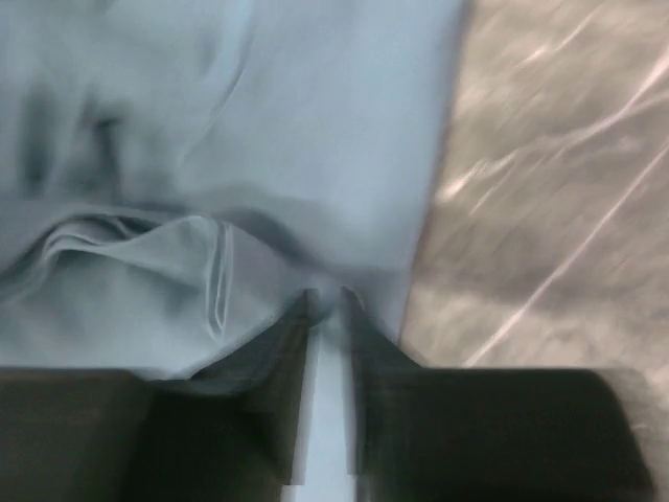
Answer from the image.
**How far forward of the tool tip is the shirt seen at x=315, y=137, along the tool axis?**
Roughly 0.068m.

